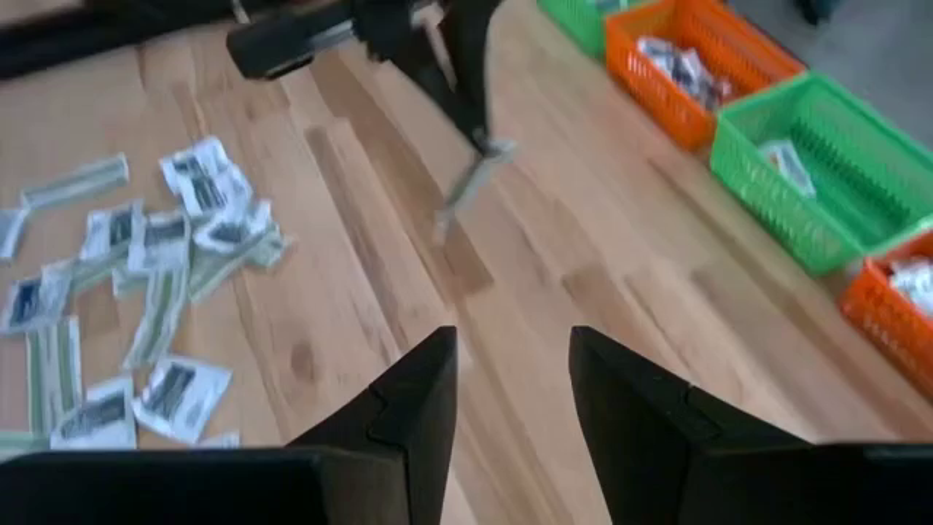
### how far up or down should you move the gripper, in its own frame, to line up on the white packet at (x=177, y=403)? Round it.
15 cm down.

### Along the line the hand is pointing, how far ahead of the fingertips does the white packet at (x=177, y=403) lie? Round it.
17 cm.

### What's the left-right separation from the fingertips to the green basket at (x=869, y=166)? Round it.
31 cm right.

### Relative to my fingertips, how far to the side is the white packet at (x=177, y=403)? Round it.
21 cm left.

